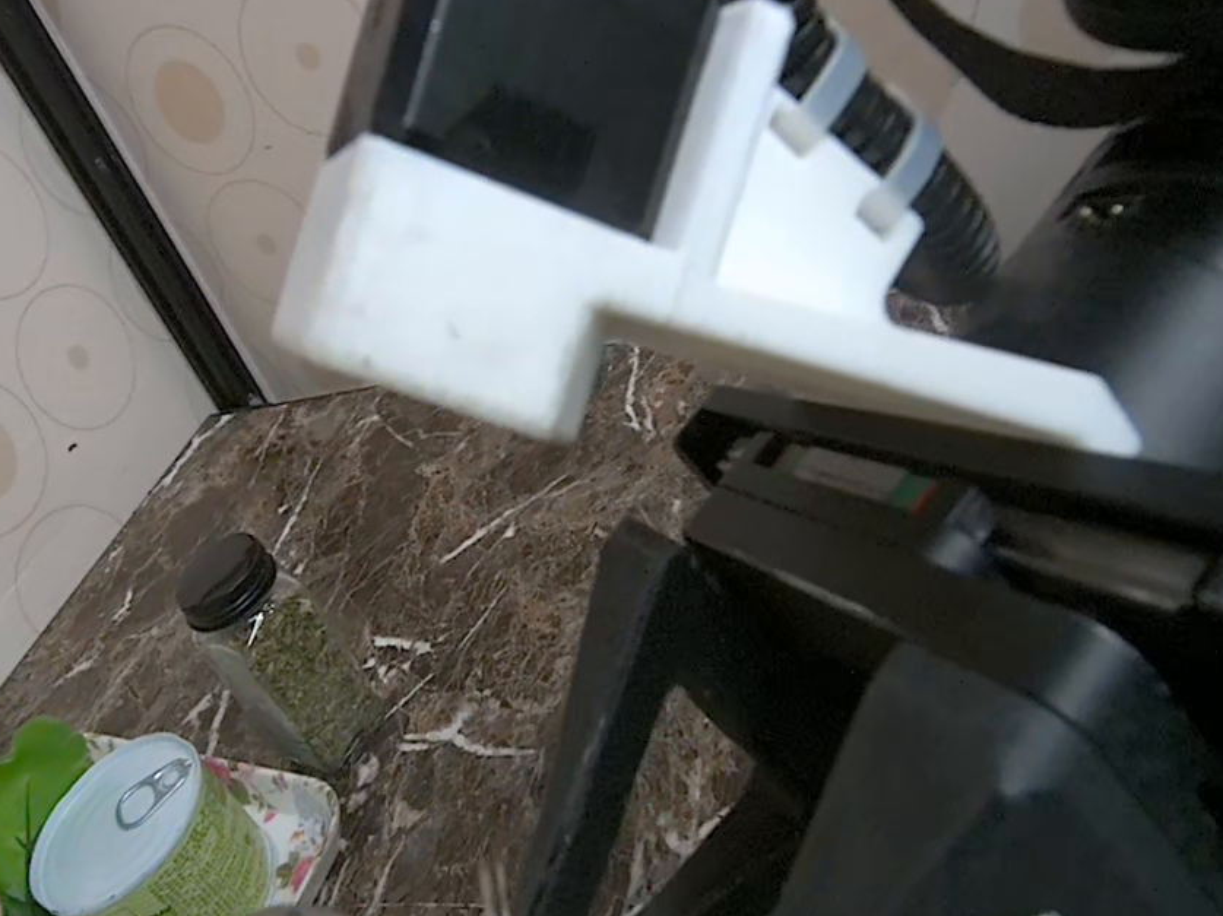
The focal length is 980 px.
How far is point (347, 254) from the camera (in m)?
0.085
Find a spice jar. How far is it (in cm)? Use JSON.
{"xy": [285, 655], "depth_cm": 42.1}
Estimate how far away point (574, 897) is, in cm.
14.7
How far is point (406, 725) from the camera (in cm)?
45.7
